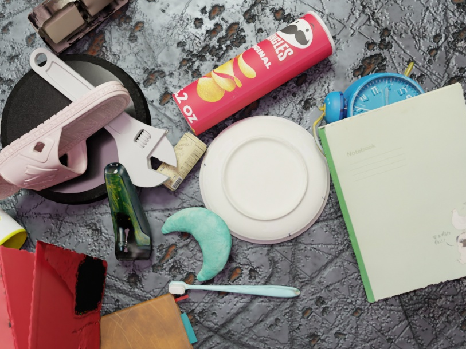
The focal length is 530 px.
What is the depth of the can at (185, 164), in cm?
74.4
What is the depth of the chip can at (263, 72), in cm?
72.7
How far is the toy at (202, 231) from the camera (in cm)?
73.2
